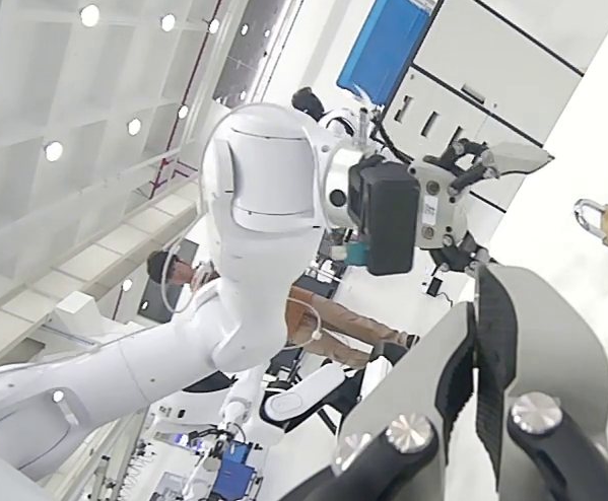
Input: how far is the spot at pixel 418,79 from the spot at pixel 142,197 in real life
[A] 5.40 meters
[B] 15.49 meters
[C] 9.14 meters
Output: [A]
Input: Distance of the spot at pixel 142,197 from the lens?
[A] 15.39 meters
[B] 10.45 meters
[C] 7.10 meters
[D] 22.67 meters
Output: [C]
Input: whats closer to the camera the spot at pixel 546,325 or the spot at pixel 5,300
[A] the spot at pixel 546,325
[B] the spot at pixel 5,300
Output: [A]
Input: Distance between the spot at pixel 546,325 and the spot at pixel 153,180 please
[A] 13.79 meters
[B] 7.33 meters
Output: [B]
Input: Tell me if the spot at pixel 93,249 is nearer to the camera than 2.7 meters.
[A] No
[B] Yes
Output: [A]
